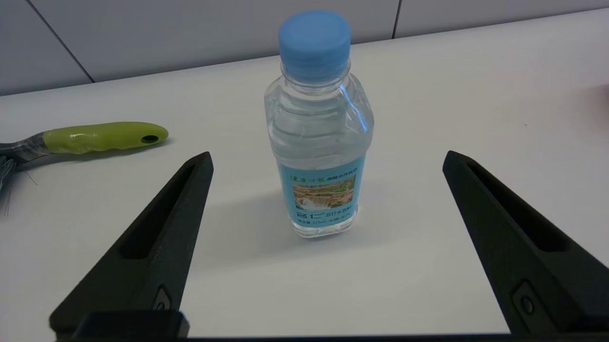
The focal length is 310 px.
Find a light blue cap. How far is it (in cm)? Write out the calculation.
Pixel: (316, 31)
Opposite edges: (279, 46), (349, 46)
Apparent size = 349 - 279 = 70 px
Real size ~ 3.0 cm
Distance from the camera = focal length * real size / apparent size = 310 * 3.0 / 70 = 13.3 cm
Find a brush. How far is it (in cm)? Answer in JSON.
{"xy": [79, 139], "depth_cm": 30.4}
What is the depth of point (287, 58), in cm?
13.4
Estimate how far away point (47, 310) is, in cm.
23.8
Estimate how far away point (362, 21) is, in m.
0.397
